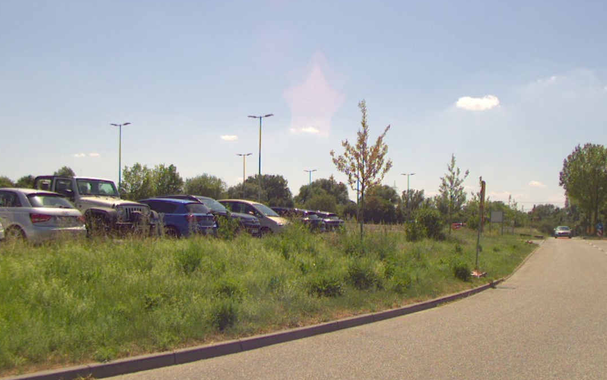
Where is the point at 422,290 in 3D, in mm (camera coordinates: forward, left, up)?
(11621, -2375, -1957)

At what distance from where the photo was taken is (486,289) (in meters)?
13.9

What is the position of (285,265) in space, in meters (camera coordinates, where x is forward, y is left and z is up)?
(11.66, 0.38, -1.51)

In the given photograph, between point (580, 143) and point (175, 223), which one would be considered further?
point (580, 143)

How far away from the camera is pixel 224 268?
1004 cm

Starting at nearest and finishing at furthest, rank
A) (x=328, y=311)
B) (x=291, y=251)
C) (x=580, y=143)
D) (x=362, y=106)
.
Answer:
(x=328, y=311) < (x=291, y=251) < (x=362, y=106) < (x=580, y=143)

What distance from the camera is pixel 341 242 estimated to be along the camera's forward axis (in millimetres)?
17411

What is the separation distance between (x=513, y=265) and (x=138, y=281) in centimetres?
1533

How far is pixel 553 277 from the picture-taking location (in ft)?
56.7

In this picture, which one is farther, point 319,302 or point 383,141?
point 383,141

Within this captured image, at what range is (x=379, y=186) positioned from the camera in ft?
58.8

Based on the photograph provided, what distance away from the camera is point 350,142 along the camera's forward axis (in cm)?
1839

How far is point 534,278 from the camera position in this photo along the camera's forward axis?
54.2 feet

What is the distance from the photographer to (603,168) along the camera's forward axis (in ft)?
234

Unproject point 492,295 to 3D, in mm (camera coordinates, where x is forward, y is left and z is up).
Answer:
(12707, -4113, -2233)

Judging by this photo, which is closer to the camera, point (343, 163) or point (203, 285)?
point (203, 285)

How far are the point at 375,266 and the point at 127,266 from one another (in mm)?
5303

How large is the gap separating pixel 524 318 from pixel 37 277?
7.74 metres

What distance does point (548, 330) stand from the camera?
8.59m

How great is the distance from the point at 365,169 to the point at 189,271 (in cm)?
933

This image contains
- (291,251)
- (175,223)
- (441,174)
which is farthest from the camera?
(441,174)

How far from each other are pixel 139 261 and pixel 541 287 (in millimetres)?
9907

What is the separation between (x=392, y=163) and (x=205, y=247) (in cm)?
793
